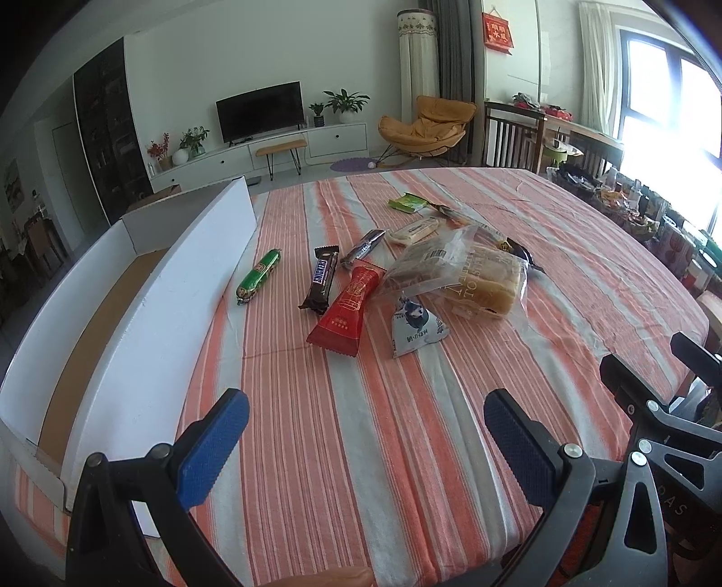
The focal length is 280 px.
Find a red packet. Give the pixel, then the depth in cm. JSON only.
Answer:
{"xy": [347, 311], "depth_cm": 25.3}

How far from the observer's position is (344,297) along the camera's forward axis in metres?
0.263

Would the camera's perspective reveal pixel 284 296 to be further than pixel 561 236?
No

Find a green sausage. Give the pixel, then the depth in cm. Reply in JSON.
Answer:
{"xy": [259, 276], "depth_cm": 31.9}

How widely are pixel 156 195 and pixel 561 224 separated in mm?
3094

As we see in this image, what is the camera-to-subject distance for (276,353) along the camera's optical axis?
257mm

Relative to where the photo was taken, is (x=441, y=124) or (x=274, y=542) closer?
(x=274, y=542)

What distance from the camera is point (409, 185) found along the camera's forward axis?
1.830 feet

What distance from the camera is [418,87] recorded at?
2.028 m

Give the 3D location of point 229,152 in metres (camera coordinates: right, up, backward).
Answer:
(-1.325, 1.552, -2.175)

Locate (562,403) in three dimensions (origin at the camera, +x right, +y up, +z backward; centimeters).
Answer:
(17.6, -8.2, -19.1)

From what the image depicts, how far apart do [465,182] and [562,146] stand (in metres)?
1.634

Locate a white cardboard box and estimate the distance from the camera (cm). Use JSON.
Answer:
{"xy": [149, 316], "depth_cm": 17.9}

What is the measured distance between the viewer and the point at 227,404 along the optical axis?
0.294ft

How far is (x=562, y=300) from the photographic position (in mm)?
282

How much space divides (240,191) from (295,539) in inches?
17.55

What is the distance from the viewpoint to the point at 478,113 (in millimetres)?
1899

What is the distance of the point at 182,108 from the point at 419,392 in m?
3.248

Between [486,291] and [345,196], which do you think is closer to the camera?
[486,291]

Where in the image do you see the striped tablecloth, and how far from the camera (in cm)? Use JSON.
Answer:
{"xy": [451, 406], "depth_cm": 20.8}

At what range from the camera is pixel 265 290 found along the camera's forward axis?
32.7cm
